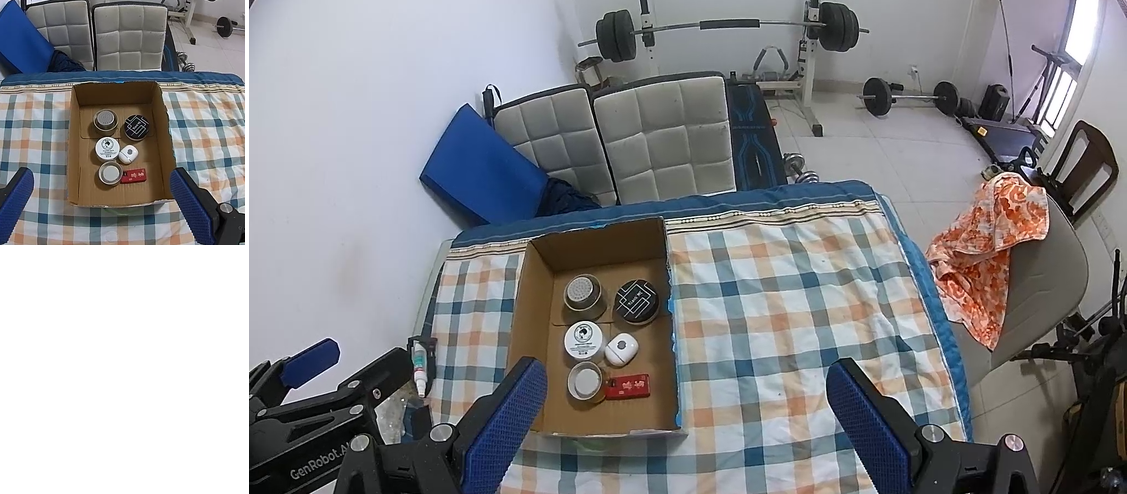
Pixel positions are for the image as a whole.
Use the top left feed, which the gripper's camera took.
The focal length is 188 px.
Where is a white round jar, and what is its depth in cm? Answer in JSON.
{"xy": [107, 148], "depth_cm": 51.9}
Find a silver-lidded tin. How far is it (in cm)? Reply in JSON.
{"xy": [110, 173], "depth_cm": 49.0}
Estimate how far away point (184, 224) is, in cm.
42.3
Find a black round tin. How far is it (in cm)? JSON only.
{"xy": [136, 126], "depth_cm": 55.5}
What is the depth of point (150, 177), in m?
0.503
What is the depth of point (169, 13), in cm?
203.7
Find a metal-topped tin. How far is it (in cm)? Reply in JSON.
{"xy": [105, 119], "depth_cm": 54.0}
